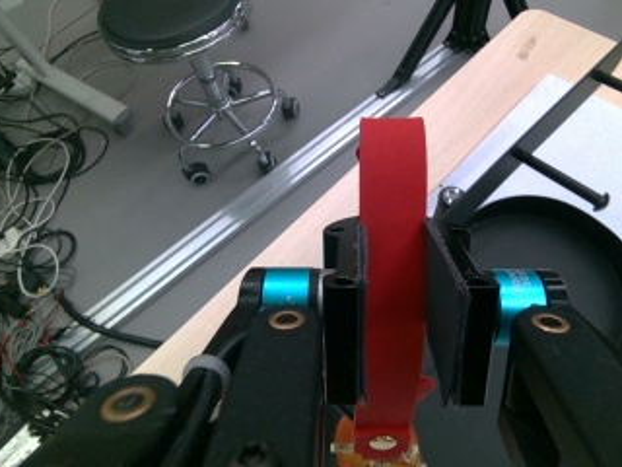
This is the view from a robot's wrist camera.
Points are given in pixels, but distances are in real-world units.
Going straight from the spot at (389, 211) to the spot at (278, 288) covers 3.0 centimetres.
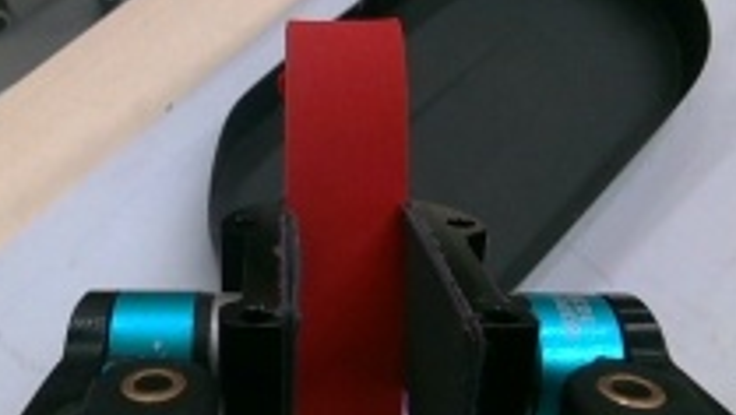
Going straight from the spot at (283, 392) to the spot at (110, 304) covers 2.4 centimetres.
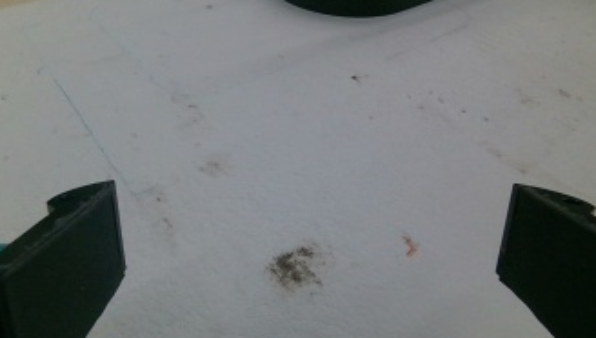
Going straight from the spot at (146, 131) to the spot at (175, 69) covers 6.7 centimetres.
